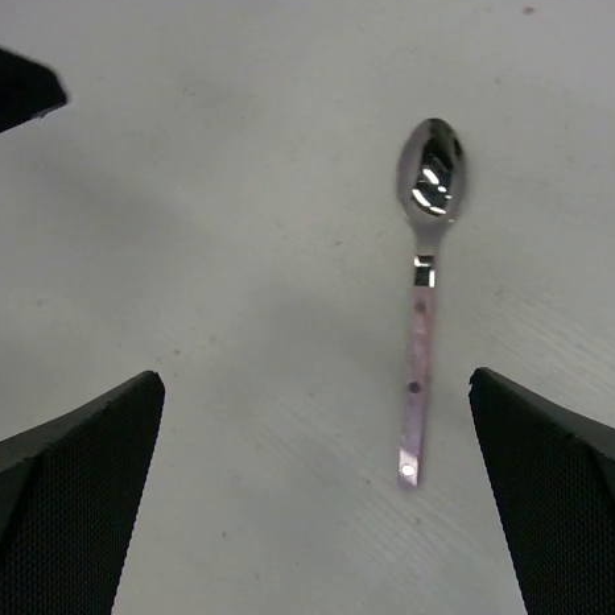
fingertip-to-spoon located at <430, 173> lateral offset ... right by 6.3 centimeters
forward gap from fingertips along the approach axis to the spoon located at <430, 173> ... 16.5 centimeters
